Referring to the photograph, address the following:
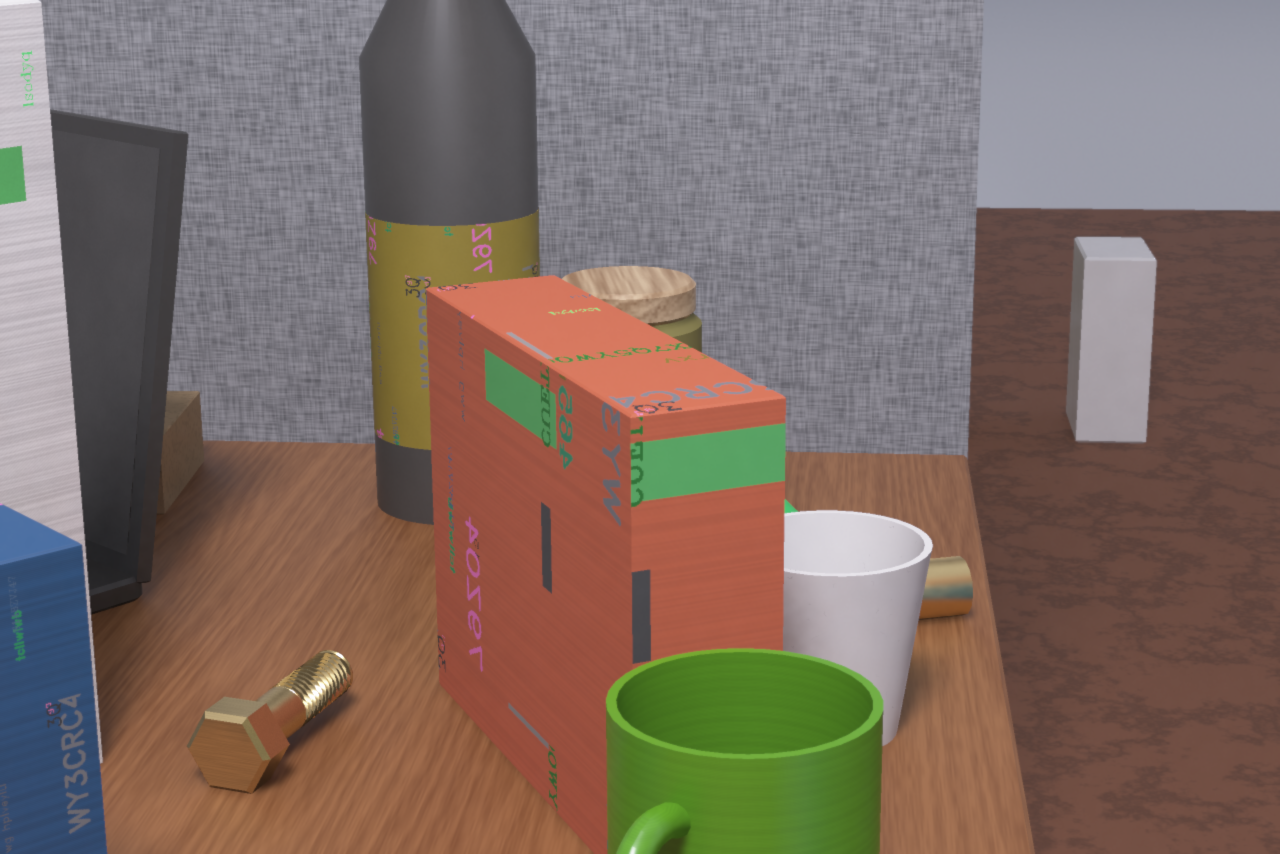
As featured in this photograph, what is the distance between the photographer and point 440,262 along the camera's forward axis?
110.0 centimetres

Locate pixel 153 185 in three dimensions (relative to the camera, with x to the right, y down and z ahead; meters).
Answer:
(-0.221, -0.109, 1.012)

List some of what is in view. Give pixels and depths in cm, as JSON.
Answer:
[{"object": "box", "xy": [589, 518], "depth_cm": 75.4}]

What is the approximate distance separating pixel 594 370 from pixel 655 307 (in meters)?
0.223

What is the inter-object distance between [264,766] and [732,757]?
0.280 metres

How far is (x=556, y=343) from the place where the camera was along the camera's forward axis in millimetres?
800

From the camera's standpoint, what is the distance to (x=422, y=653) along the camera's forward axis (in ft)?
3.190

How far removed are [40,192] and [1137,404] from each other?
9.301 feet

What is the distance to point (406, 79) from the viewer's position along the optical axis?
3.536 ft

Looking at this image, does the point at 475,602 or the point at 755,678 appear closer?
the point at 755,678

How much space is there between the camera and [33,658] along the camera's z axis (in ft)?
1.975

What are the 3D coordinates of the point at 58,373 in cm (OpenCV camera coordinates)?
(-21.3, -2.0, 81.7)

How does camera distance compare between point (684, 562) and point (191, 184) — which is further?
point (191, 184)

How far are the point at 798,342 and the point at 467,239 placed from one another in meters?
0.362

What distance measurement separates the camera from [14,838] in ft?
2.000

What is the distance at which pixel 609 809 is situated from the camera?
2.125 ft

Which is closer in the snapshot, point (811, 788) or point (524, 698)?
point (811, 788)

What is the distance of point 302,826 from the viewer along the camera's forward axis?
2.666 ft
